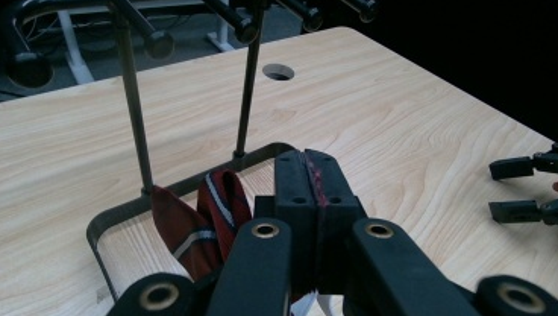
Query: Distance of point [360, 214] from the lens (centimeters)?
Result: About 8.3 centimeters from the camera.
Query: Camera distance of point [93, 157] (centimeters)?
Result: About 32.6 centimeters from the camera.
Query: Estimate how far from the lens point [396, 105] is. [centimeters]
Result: About 48.4 centimeters from the camera.
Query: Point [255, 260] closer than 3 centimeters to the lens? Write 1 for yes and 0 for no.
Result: 0
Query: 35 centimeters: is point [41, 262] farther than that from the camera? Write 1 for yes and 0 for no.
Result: 0
